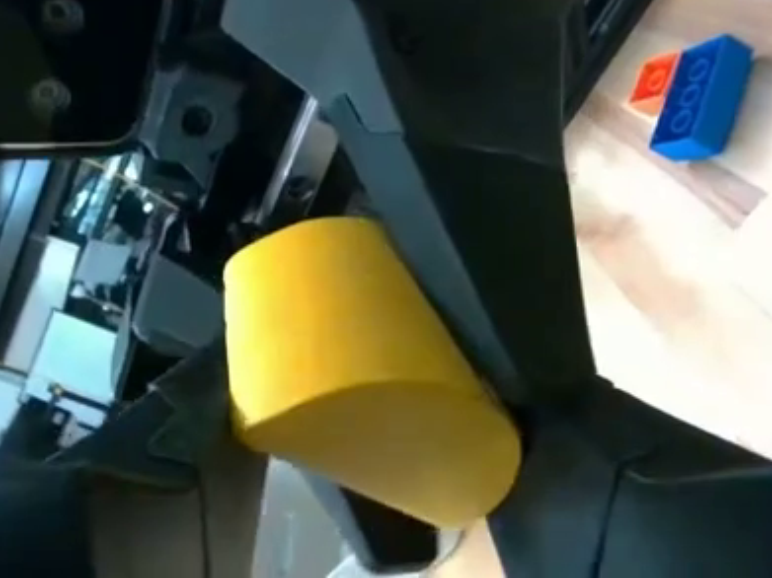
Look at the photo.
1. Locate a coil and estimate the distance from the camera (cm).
No coil in this image
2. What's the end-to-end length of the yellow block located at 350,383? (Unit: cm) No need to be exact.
5 cm
